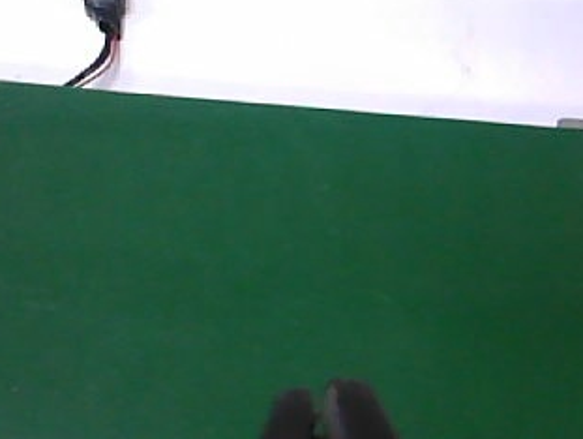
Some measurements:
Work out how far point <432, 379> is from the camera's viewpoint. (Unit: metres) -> I'd estimate 0.296 m.
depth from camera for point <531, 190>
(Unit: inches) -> I'd say 13.1 in.
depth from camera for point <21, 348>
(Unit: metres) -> Estimated at 0.312 m.
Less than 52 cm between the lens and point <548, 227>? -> Yes
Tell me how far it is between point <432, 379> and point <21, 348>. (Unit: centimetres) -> Just about 13.6 cm.
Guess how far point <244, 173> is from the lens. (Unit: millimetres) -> It's 345 mm away.
